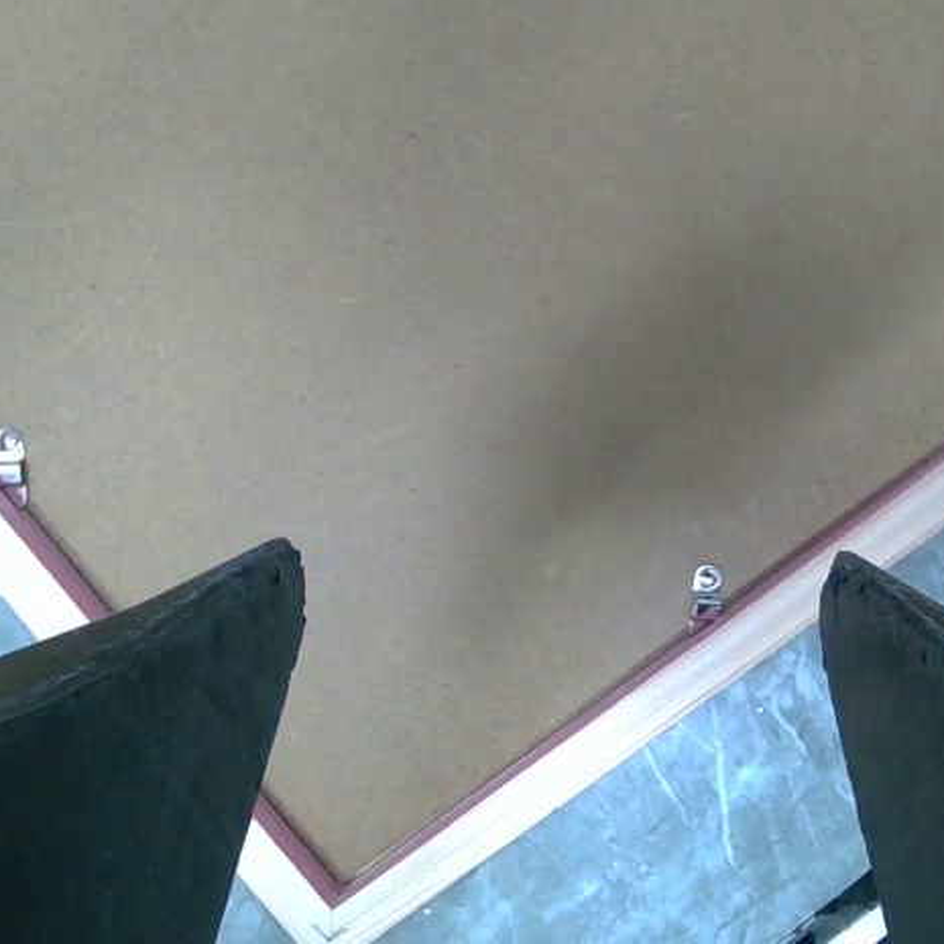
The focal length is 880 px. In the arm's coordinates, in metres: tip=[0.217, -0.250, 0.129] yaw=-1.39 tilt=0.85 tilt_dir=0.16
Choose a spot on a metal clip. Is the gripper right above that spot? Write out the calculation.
Metal clip: at (9, 444)
Where the gripper would land: (569, 504)
Offset right in the picture ≈ -0.171 m
Offset up in the picture ≈ 0.016 m
Picture right, in the arm's axes = (cos(yaw), sin(yaw)) = (cos(-1.39), sin(-1.39)) = (0.180, -0.984)
Picture up, in the arm's axes = (-sin(yaw), cos(yaw)) = (0.984, 0.180)
Move = offset right × picture right + offset up × picture up = -0.171 × (0.180, -0.984) + 0.016 × (0.984, 0.180) = (-0.015, 0.171) m
Goal = tip + move = (0.217, -0.250) + (-0.015, 0.171) = (0.202, -0.079) m
Distance to move = √((-0.015)² + 0.171²) = 0.172 m
Lined up (within 0.02 m)? 0.172 ≥ 0.02, so no
